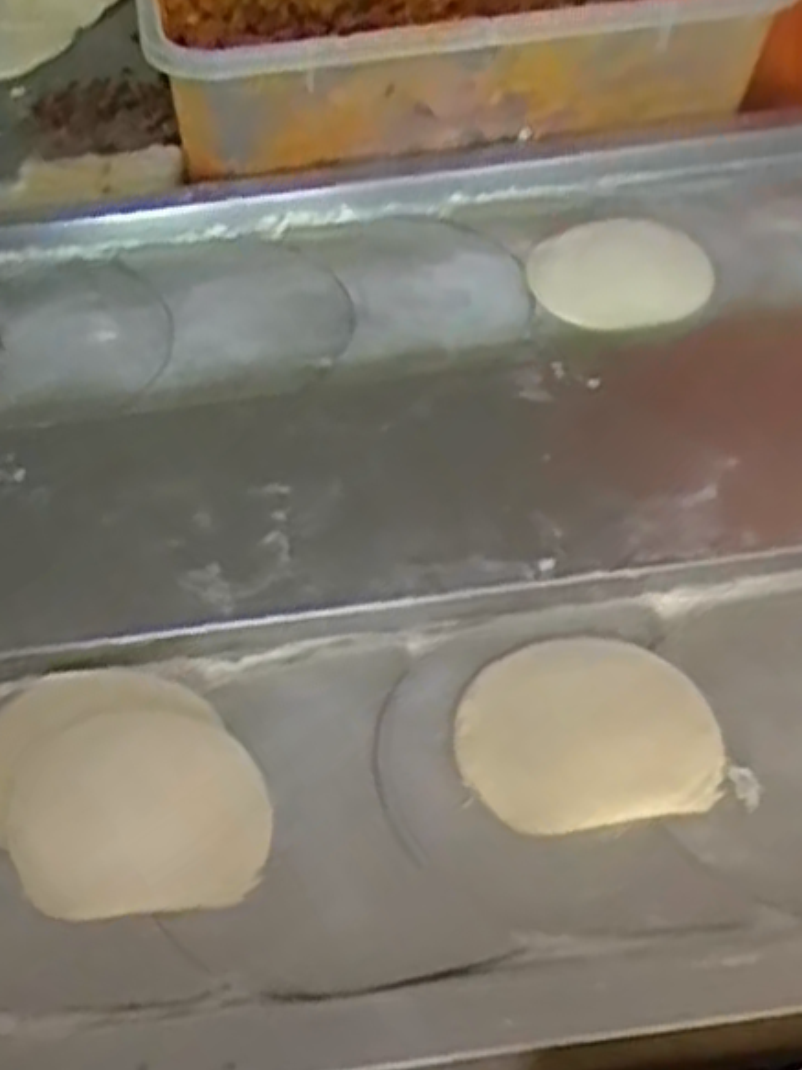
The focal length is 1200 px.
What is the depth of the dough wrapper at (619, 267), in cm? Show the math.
Opposite edges: (527, 287), (712, 264)
True size ~ 10.3 cm
Apparent size = sqrt((712 - 527)**2 + (287 - 264)**2) = 186 px
Distance = focal length * true size / apparent size = 1200 * 10.3 / 186 = 66.5 cm
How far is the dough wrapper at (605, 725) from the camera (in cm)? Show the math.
Opposite edges: (452, 737), (723, 737)
True size ~ 10.9 cm
Apparent size = 723 - 452 = 271 px
Distance = focal length * true size / apparent size = 1200 * 10.9 / 271 = 48.3 cm
